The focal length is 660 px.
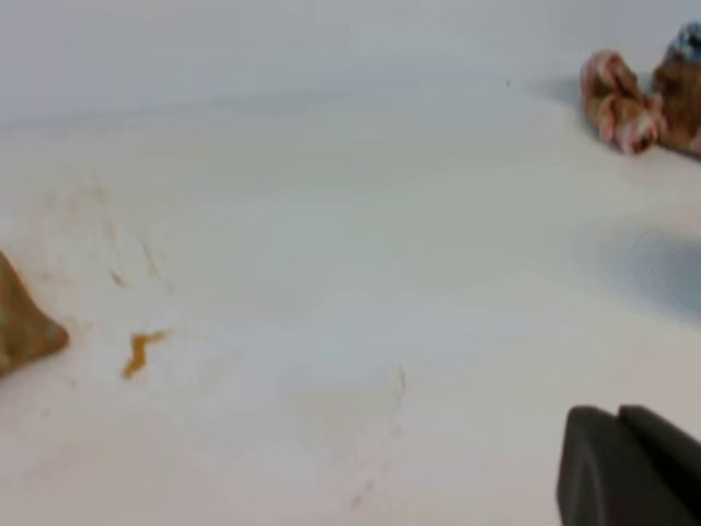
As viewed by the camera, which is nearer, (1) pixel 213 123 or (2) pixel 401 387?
(2) pixel 401 387

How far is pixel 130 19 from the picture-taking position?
0.504 m

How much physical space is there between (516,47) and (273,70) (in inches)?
8.23

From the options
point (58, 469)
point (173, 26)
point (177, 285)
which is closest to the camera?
point (58, 469)

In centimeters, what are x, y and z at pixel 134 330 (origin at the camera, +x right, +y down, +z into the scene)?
(-10.7, 2.5, 35.1)

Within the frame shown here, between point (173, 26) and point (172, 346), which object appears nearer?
point (172, 346)

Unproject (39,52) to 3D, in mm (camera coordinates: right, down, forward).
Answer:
(-225, -174, 508)

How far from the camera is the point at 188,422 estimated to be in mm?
307

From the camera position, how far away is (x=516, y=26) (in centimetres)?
56.3

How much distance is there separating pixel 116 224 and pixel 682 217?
0.355 metres

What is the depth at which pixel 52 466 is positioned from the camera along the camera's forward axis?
290 millimetres

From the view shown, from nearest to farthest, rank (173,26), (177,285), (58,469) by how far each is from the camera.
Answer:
(58,469)
(177,285)
(173,26)

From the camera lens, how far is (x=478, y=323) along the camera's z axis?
352mm

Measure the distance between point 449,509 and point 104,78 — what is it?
42.5 centimetres

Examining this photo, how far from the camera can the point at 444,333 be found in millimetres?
347

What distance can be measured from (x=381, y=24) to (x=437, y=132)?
0.109 meters

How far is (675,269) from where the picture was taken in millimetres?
384

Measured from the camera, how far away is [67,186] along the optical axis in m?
0.456

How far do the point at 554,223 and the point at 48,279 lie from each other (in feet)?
0.997

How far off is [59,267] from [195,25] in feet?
0.761

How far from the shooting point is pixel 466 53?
22.45 inches

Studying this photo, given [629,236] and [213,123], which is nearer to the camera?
[629,236]

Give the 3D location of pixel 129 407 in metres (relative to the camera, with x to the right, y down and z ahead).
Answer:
(-0.098, 0.058, 0.314)
